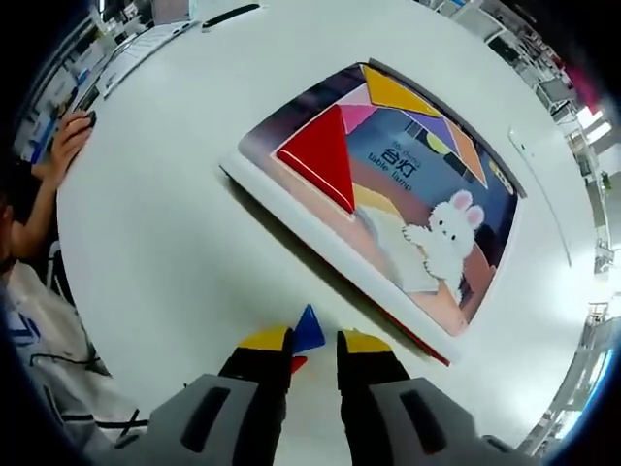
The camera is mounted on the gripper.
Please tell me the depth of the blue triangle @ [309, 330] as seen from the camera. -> About 0.120 m from the camera.
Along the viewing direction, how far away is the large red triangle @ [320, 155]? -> That's 0.118 m.
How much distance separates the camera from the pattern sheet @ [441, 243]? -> Approximately 0.109 m.
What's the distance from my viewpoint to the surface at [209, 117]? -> The surface at [209, 117] sits about 0.146 m away.
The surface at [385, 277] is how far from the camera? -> Roughly 0.105 m from the viewpoint.
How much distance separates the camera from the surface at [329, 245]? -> That's 0.108 m.
